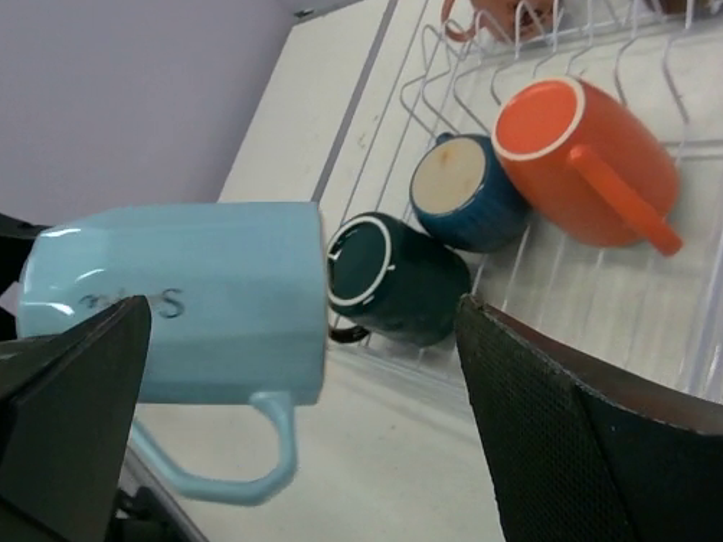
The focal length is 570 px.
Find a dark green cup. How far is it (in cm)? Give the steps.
Location: (398, 284)
Edges: (393, 339), (402, 222)
Size in pixels = √((402 - 393)² + (339 - 222)²) = 117 px
True size ≈ 8.6 cm
Distance = focal length × true size / size in pixels = 570 × 8.6 / 117 = 41.9 cm
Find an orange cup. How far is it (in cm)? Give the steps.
Location: (586, 163)
Edges: (511, 99), (682, 246)
Size in pixels = √((682 - 511)² + (246 - 99)²) = 225 px
True size ≈ 12.3 cm
Distance = focal length × true size / size in pixels = 570 × 12.3 / 225 = 31.2 cm
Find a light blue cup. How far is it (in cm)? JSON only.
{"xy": [231, 274], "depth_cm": 19.1}
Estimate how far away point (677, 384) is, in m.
0.320
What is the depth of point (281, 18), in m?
0.987
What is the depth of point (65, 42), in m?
0.788
